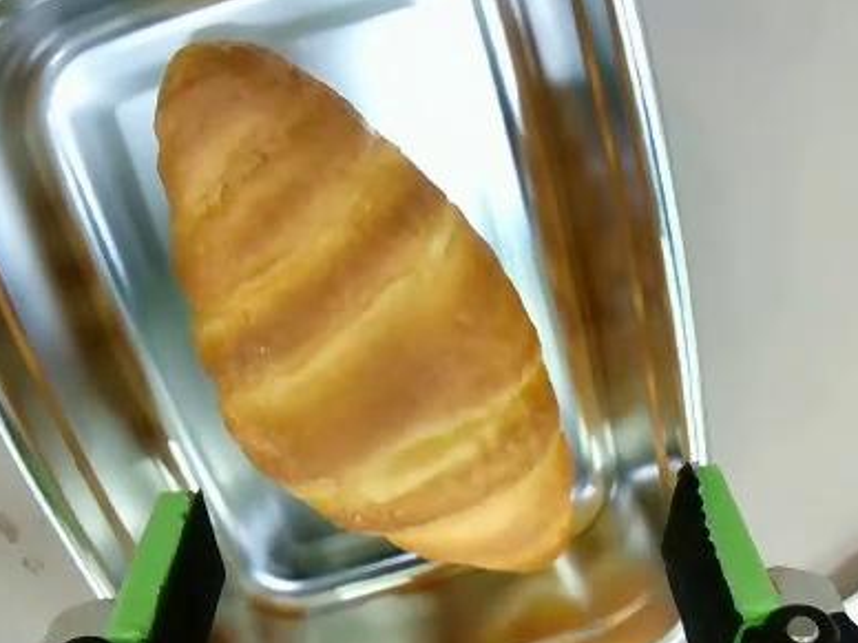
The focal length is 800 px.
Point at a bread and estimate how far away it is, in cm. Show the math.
Position in the image: (368, 341)
Edges: (207, 368), (491, 256)
Apparent size = sqrt((491 - 207)^2 + (368 - 256)^2) = 305 px
True size ≈ 5.9 cm
Depth = focal length * true size / apparent size = 800 * 5.9 / 305 = 15.5 cm
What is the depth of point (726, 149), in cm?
18.8
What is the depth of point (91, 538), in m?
0.152
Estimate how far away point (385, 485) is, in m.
0.157
